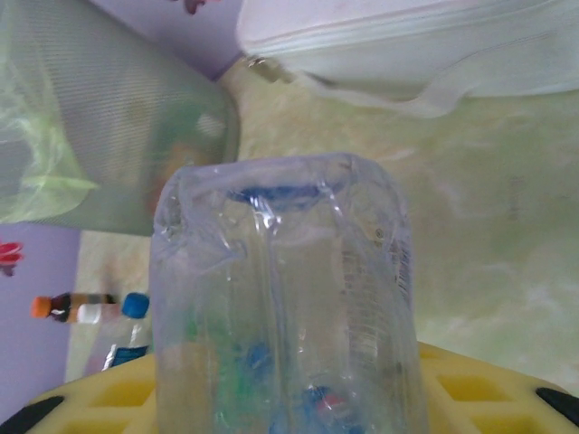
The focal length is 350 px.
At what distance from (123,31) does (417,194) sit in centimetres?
30.7

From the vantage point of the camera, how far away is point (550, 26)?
0.152 meters

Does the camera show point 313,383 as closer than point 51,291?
Yes

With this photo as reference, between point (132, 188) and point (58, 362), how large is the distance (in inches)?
21.88

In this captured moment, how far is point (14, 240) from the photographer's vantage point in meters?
0.700

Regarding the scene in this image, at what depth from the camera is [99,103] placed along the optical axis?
0.288 metres

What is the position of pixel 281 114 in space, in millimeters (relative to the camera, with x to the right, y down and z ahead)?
(-11, -108, 369)

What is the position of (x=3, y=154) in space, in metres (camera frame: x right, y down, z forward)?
(-0.210, -0.046, 0.253)

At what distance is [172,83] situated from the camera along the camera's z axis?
0.355 meters

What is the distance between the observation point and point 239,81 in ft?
1.447

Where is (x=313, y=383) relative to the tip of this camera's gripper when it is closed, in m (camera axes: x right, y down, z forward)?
(0.002, -0.005, -0.026)

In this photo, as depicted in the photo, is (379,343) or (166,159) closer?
(379,343)

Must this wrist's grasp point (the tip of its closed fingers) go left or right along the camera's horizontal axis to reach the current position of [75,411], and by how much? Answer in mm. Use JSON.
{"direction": "left", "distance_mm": 39}

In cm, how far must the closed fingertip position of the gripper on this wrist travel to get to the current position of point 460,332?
15.6

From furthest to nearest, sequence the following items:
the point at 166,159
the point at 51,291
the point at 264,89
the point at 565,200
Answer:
the point at 51,291 > the point at 264,89 > the point at 166,159 > the point at 565,200

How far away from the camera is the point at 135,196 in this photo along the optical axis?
1.128ft

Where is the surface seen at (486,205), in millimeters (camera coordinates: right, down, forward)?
(119, -7, 215)

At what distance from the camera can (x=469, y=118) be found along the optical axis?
0.234 metres

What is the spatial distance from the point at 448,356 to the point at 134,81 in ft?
1.101

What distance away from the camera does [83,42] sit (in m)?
0.284

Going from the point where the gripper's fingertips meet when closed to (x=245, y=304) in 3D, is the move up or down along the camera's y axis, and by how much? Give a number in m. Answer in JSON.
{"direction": "up", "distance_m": 0.019}

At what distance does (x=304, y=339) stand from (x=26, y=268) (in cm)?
83.0

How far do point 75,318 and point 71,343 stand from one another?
186 mm

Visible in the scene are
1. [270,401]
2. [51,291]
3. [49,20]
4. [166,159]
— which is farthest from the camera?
[51,291]

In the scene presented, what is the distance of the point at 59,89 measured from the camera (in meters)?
0.265

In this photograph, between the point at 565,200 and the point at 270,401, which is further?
the point at 565,200

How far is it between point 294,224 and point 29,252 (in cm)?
83.4
